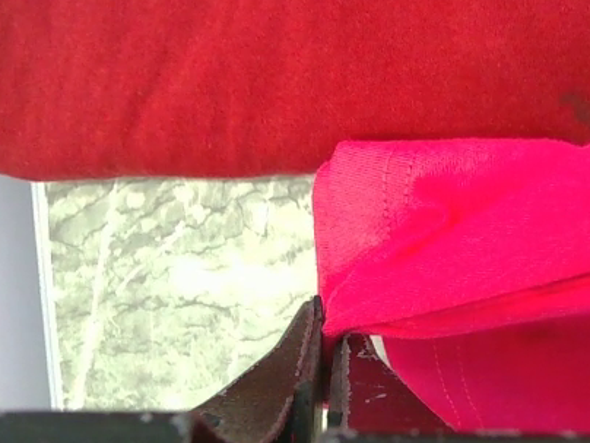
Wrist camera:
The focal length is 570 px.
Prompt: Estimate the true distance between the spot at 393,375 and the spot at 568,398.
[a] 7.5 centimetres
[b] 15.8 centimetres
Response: [a] 7.5 centimetres

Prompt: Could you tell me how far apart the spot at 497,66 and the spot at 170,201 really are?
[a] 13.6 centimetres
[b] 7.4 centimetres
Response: [a] 13.6 centimetres

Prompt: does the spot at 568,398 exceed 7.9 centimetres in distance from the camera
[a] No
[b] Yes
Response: [b] Yes

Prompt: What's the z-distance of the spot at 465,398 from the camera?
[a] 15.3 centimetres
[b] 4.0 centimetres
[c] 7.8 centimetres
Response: [a] 15.3 centimetres

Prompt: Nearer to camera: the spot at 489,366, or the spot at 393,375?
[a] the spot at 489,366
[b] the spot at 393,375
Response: [b] the spot at 393,375

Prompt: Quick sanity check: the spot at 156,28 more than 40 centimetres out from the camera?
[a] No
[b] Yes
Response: [a] No

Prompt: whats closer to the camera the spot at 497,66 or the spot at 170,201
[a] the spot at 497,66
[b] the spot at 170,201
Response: [a] the spot at 497,66

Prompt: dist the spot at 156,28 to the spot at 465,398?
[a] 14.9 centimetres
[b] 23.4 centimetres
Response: [a] 14.9 centimetres

